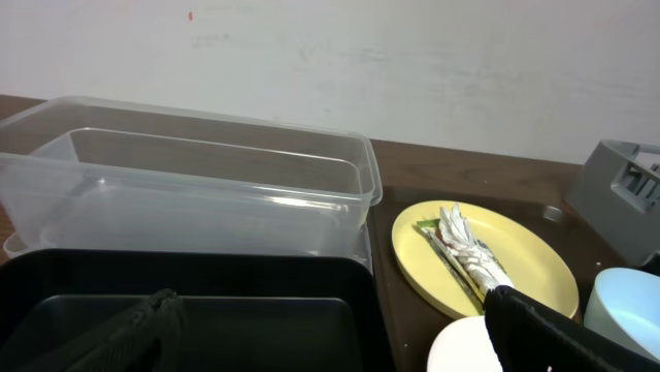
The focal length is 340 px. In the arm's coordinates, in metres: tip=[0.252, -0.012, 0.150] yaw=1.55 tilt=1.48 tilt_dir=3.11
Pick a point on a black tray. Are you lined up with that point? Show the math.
Black tray: pixel (283, 311)
Where the gripper would land if it went straight down: below the picture
Offset right in the picture ~ -0.015 m
Offset up in the picture ~ 0.119 m
Picture right, in the arm's axes = (cos(yaw), sin(yaw)) = (cos(1.55), sin(1.55)) = (0.021, 1.000)
Picture up, in the arm's axes = (-sin(yaw), cos(yaw)) = (-1.000, 0.021)
Move = offset right * picture right + offset up * picture up = -0.015 * (0.021, 1.000) + 0.119 * (-1.000, 0.021) = (-0.119, -0.013) m
New position = tip + move = (0.252, -0.012) + (-0.119, -0.013) = (0.133, -0.025) m
Distance to move = sqrt((-0.119)**2 + (-0.013)**2) = 0.120 m
Lined up (within 0.02 m)? 0.120 >= 0.02, so no
